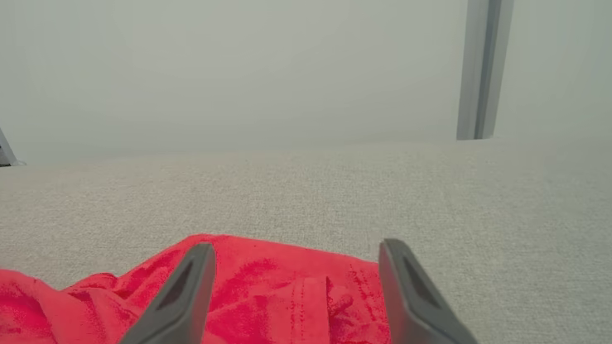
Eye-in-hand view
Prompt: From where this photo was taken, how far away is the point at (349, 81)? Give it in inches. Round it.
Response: about 29 inches

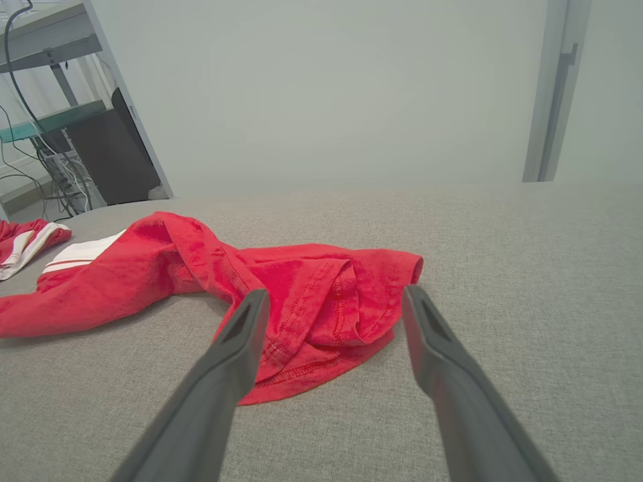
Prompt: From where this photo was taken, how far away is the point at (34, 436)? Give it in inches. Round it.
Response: about 10 inches

